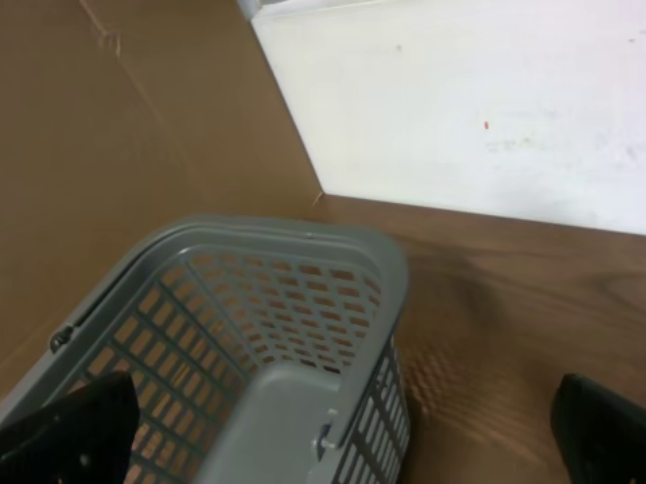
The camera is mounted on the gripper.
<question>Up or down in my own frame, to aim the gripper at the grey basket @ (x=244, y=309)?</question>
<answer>down</answer>
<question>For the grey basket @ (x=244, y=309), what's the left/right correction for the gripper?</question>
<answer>left by 114 millimeters</answer>
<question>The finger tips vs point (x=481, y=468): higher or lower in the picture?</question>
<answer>higher</answer>
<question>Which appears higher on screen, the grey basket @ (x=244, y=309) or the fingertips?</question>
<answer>the grey basket @ (x=244, y=309)</answer>
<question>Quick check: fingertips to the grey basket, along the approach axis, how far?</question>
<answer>approx. 358 millimeters</answer>
